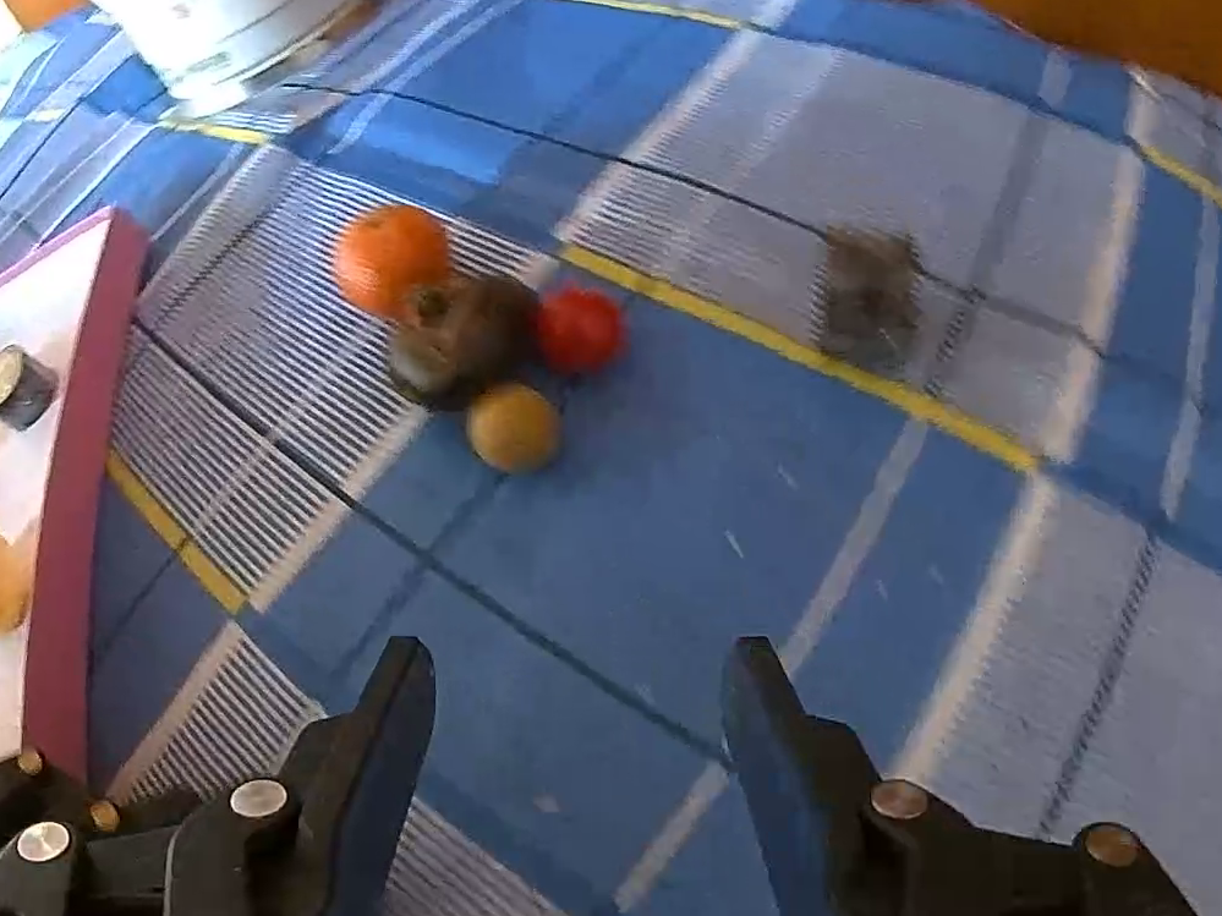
Seen by the camera, which item is not farther left, the red fruit at (581, 330) or the round orange at (392, 252)? -> the red fruit
Looking at this photo, which side of the red fruit at (581, 330) holds the round orange at (392, 252), right or left? -> left
